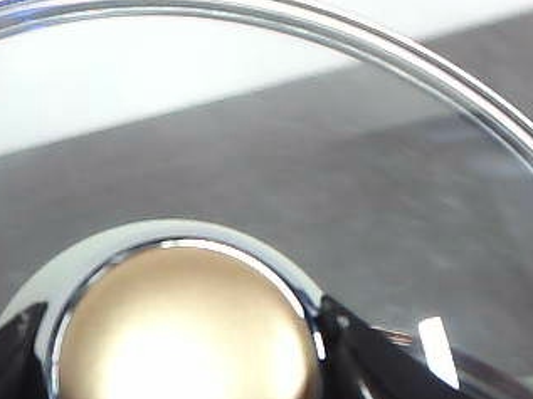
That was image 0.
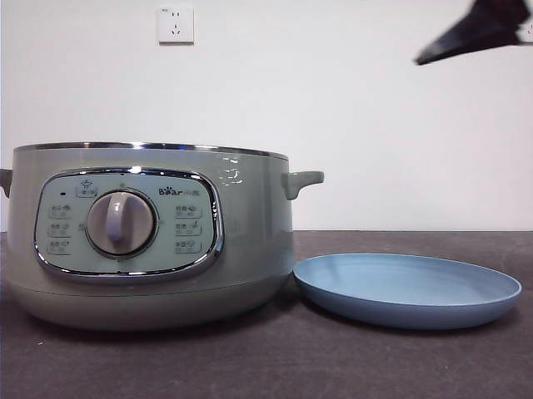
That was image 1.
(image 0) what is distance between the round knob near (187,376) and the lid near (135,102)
76.8 centimeters.
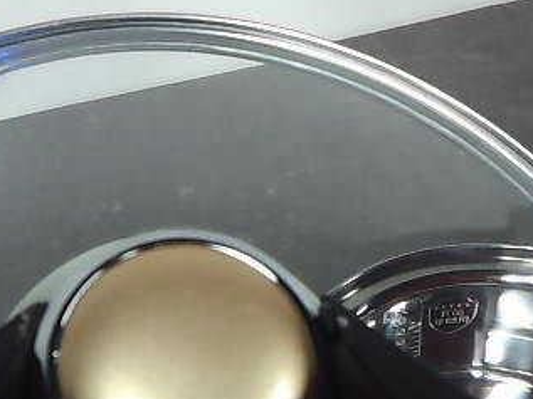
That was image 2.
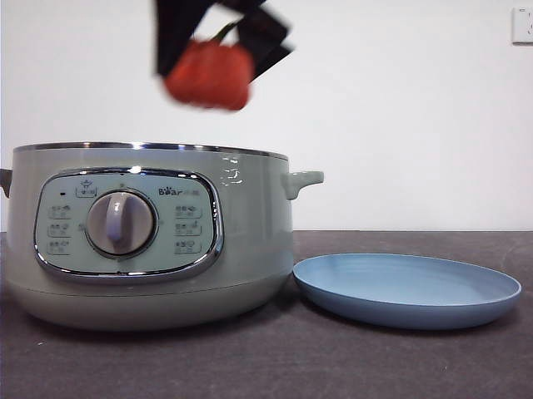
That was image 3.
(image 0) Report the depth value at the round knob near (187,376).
9.7 centimeters.
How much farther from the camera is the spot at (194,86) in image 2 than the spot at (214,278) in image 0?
76.1 centimeters.
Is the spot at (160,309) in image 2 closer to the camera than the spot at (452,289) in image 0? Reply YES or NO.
YES.
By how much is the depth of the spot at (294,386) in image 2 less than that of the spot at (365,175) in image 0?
68.1 centimeters.
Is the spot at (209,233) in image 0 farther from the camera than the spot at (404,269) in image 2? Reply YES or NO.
NO.
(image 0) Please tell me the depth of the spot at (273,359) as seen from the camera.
9.9 centimeters.
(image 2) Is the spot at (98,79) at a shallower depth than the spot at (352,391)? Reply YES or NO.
NO.
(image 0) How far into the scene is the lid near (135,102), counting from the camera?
84.1 centimeters.
